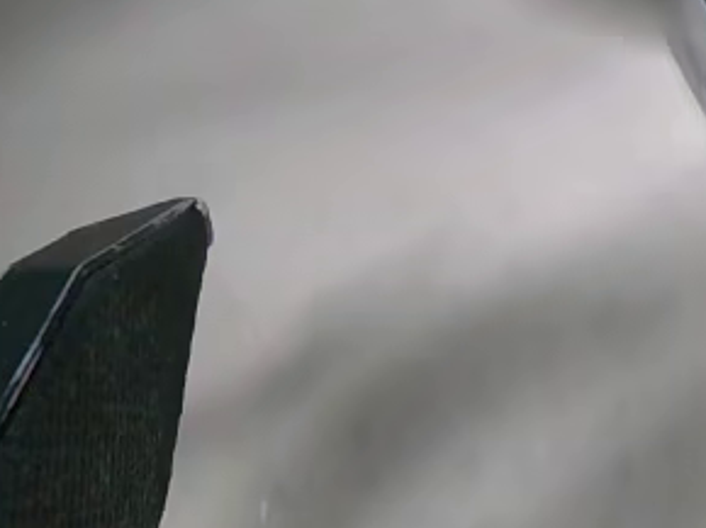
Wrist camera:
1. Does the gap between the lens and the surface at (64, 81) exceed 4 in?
yes
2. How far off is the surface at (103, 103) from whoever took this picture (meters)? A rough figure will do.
The distance between the lens and the surface at (103, 103) is 0.20 m.
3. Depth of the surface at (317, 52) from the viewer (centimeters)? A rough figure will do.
The surface at (317, 52) sits 20 cm from the camera.
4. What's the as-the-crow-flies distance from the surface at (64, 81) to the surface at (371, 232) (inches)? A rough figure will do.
The distance separating the surface at (64, 81) and the surface at (371, 232) is roughly 3 in.
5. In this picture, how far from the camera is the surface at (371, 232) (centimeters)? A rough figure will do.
The surface at (371, 232) lies at roughly 18 cm from the camera.
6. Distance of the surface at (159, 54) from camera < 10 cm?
no
